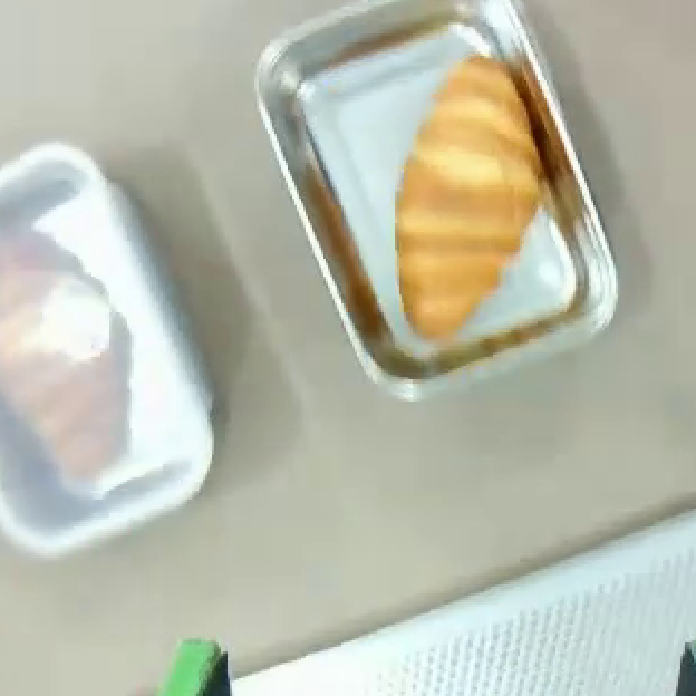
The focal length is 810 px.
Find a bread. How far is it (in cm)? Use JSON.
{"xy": [471, 190], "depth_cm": 36.4}
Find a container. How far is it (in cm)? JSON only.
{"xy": [74, 391], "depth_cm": 39.6}
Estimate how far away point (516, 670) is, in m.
0.47
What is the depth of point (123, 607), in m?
0.46
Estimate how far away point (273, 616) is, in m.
0.46
